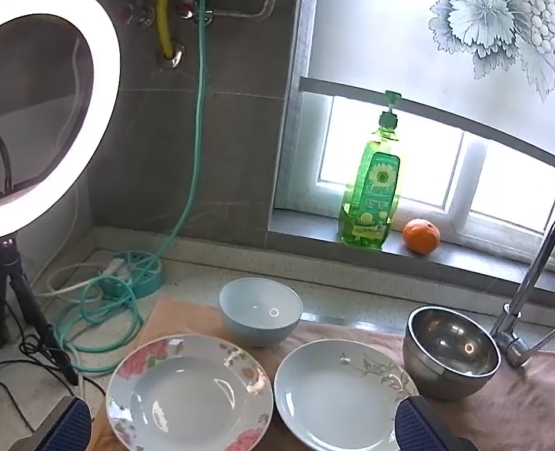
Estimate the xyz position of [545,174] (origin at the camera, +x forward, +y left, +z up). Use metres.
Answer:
(0.734, -0.673, 0.163)

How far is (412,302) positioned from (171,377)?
493 mm

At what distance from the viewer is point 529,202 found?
774mm

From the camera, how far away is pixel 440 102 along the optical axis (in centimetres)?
60.0

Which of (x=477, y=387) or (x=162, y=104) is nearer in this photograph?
(x=477, y=387)

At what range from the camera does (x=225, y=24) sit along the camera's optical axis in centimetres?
51.5

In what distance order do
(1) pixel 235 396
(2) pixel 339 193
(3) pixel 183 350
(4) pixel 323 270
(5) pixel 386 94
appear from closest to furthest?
(1) pixel 235 396 < (3) pixel 183 350 < (5) pixel 386 94 < (4) pixel 323 270 < (2) pixel 339 193

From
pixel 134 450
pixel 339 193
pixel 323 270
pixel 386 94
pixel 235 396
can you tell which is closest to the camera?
pixel 134 450

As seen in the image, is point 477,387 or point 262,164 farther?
point 262,164

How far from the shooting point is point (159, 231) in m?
0.682

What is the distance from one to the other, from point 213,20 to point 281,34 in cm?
10.7

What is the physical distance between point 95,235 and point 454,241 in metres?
0.771

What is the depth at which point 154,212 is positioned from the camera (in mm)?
666

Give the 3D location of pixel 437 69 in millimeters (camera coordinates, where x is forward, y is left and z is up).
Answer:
(575, -290, 293)

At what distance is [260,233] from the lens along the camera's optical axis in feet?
2.189

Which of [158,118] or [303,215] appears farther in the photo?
[303,215]

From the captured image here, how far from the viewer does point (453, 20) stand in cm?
53.3

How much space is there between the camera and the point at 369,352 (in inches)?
17.67

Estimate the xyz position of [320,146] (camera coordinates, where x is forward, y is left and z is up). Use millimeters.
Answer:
(718, -87, 159)

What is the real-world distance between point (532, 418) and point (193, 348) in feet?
1.656

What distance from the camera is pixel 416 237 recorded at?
0.664m

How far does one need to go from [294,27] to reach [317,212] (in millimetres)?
381

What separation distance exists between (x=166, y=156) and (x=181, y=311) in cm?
28.0
